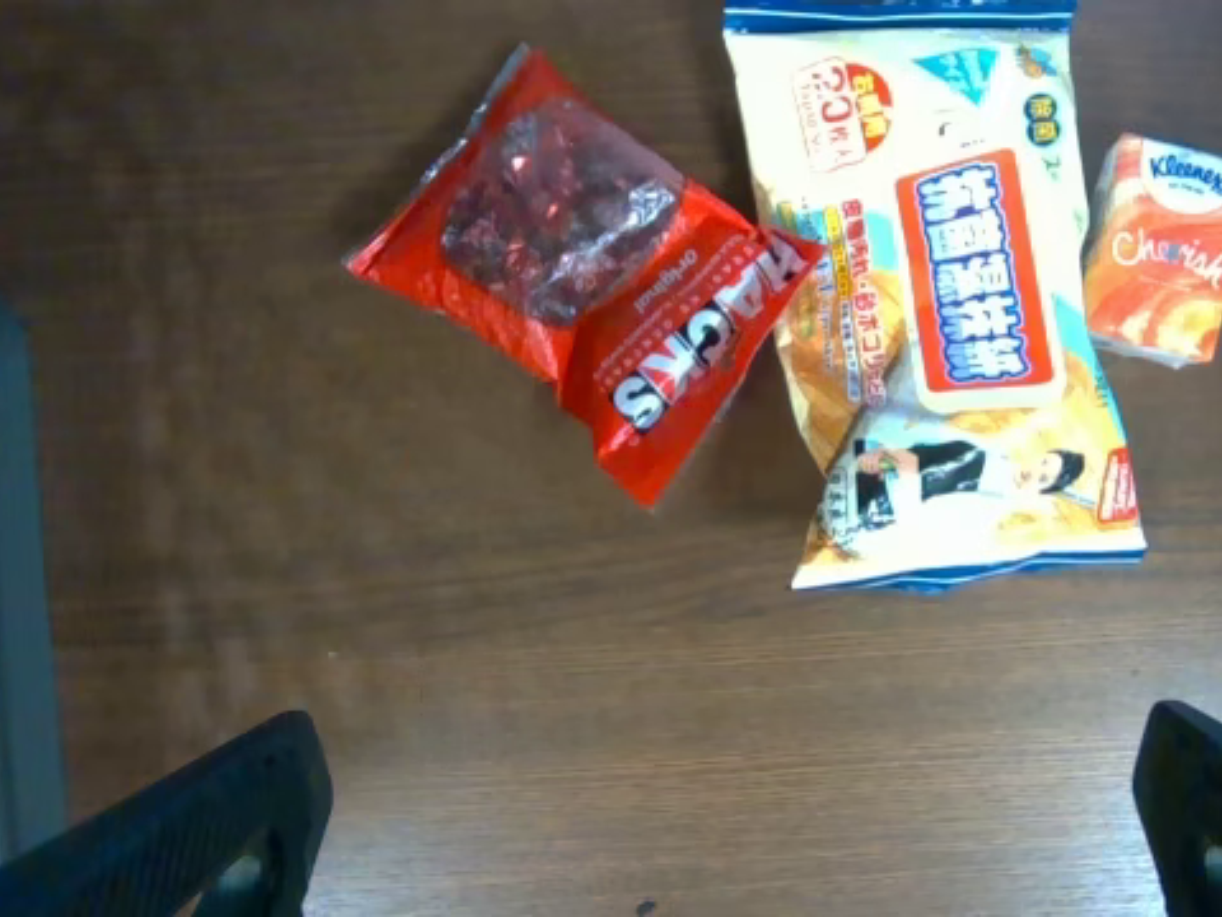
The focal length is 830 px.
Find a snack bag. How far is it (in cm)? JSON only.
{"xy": [558, 240], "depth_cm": 29.9}
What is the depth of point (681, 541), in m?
0.33
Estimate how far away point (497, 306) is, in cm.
30.4
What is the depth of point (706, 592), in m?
0.33
